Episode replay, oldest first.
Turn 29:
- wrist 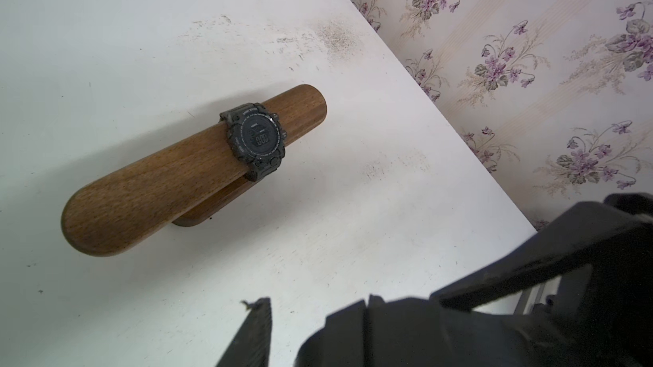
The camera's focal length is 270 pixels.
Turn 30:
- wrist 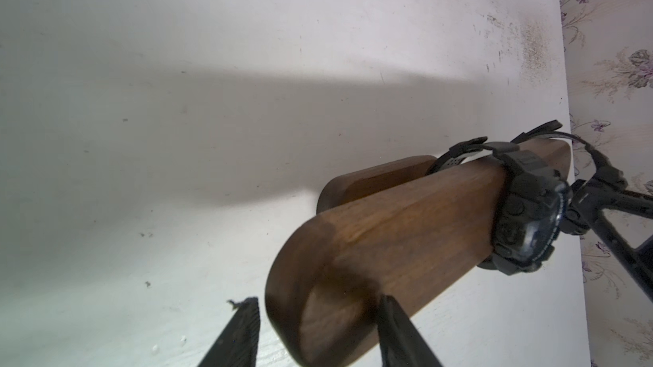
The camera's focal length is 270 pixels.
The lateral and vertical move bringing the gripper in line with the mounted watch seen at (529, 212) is 106 mm to the right and 5 mm up.
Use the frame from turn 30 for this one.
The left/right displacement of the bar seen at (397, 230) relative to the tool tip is 28 mm to the right.
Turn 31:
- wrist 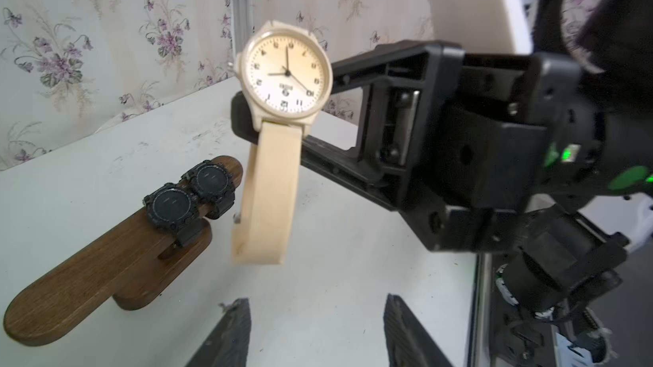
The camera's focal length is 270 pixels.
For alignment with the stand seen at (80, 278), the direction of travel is left.
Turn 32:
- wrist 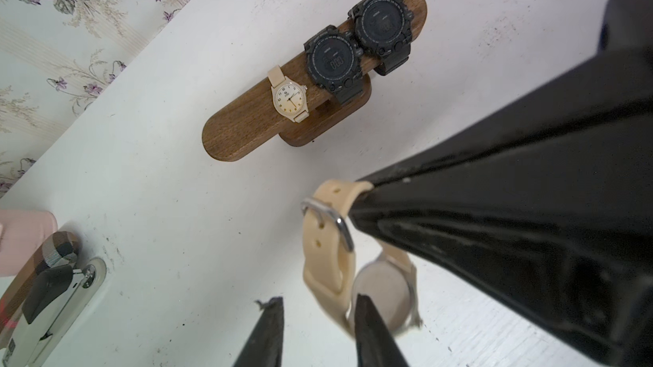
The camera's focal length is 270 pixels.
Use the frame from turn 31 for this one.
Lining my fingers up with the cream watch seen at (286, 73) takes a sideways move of 12 mm to the left.
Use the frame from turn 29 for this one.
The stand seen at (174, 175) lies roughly 165 mm from the fingertips.
